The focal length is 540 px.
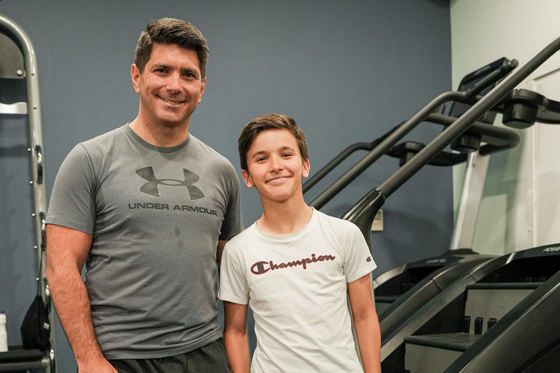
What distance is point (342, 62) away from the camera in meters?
3.58

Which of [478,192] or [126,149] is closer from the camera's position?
[126,149]

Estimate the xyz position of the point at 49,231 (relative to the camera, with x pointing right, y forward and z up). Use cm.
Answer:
(-52, 122, -10)

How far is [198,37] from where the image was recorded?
137 cm

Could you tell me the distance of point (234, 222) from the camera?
1.54 meters

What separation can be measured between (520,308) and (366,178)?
183 cm

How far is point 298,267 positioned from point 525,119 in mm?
1717

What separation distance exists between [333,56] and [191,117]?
1.04 metres

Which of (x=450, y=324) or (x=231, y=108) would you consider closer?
(x=450, y=324)

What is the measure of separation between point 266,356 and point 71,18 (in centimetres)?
249

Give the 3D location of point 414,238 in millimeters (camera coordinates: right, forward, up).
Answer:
(900, 3627, -351)

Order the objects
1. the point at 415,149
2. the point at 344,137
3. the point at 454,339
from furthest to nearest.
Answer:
1. the point at 344,137
2. the point at 415,149
3. the point at 454,339

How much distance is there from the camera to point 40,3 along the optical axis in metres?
3.00

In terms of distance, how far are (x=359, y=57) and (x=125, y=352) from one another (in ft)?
9.35

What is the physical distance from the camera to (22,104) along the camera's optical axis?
2.63m

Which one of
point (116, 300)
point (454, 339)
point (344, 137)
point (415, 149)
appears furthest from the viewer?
point (344, 137)

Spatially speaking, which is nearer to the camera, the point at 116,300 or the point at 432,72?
the point at 116,300

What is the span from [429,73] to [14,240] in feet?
9.23

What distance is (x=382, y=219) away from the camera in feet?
11.7

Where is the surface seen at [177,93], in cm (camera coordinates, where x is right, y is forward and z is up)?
(-25, 135, 23)

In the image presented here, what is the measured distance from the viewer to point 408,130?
2.61 metres

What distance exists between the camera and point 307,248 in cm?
138

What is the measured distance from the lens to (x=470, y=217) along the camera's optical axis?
3.13m
